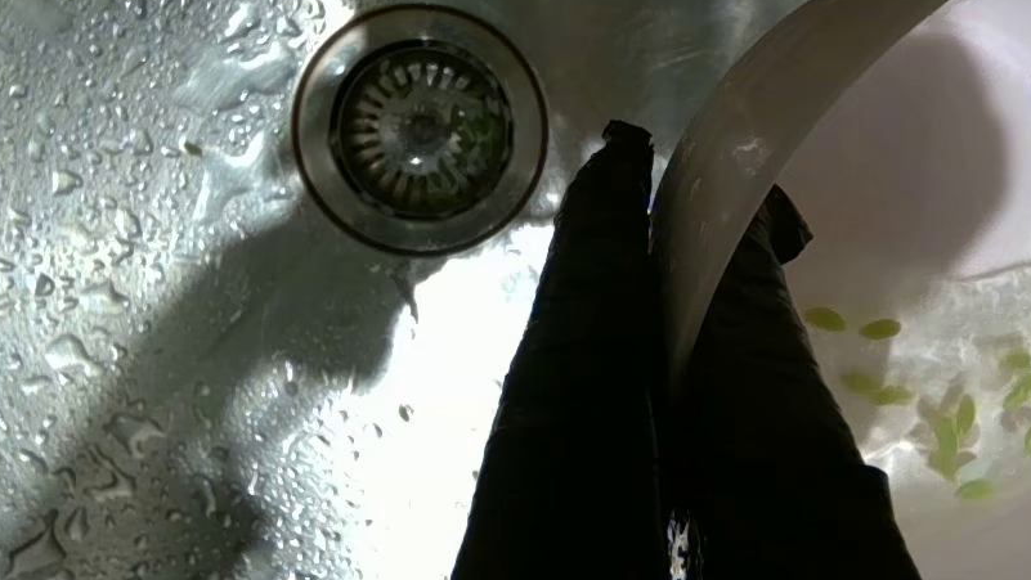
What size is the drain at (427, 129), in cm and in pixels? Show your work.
True size: about 12.1 cm
Opposite edges: (295, 129), (543, 129)
Apparent size = 543 - 295 = 248 px
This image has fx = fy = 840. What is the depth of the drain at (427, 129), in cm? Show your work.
Depth = focal length * true size / apparent size = 840 * 12.1 / 248 = 41.0 cm
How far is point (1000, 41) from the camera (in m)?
0.163
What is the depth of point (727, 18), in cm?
42.7
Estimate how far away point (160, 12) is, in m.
0.388
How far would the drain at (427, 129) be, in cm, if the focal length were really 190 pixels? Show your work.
Depth = focal length * true size / apparent size = 190 * 12.1 / 248 = 9.3 cm
